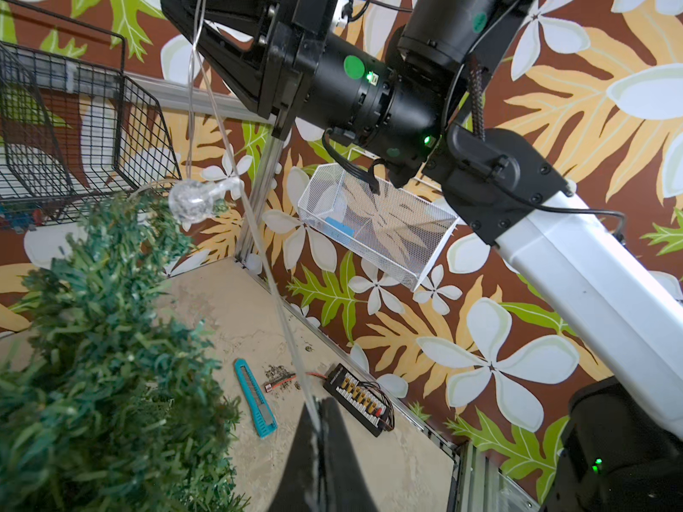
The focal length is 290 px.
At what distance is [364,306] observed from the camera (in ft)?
2.356

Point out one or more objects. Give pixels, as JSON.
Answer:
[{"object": "string lights", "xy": [192, 205]}]

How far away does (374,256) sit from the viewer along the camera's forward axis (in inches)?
20.11

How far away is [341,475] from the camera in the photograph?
6.4 centimetres

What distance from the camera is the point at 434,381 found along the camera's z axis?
67.9 cm

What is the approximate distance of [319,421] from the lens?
8.2 cm

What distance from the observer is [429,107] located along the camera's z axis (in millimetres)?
211

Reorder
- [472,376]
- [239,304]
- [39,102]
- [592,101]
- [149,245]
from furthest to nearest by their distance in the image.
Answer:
[239,304] > [472,376] > [592,101] > [39,102] > [149,245]

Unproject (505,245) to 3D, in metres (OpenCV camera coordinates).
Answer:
(0.112, -0.007, 0.208)

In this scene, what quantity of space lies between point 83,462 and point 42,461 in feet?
0.037

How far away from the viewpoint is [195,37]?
0.175 metres

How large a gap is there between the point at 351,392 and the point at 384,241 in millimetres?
310

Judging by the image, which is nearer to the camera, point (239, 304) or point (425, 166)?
point (425, 166)

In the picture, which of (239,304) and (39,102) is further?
(239,304)

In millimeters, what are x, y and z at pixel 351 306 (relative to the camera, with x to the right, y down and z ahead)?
(23, 121, 738)

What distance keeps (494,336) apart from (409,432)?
25.9cm

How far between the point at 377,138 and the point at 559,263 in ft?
0.478

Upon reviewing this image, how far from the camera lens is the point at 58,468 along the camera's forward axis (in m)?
0.089
